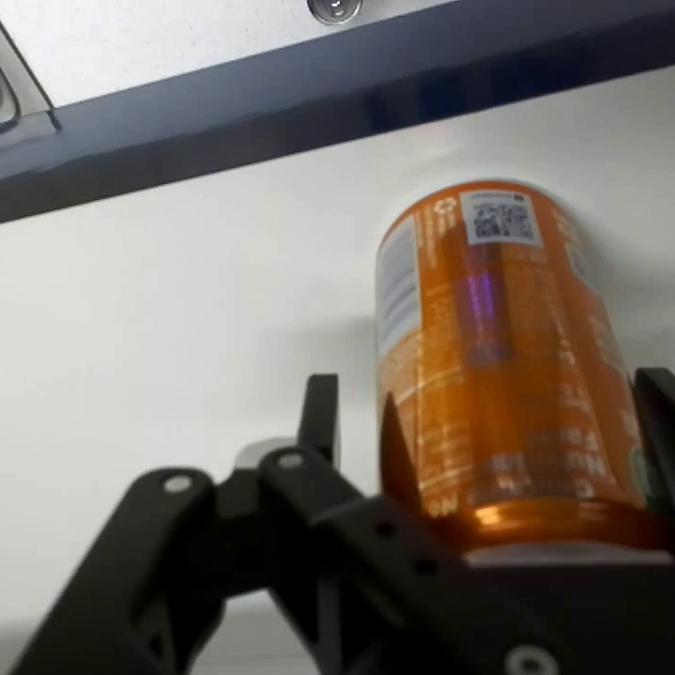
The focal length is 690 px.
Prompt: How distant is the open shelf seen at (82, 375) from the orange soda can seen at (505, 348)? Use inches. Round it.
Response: 6

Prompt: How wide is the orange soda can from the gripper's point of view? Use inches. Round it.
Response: 2

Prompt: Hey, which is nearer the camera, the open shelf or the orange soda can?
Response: orange soda can

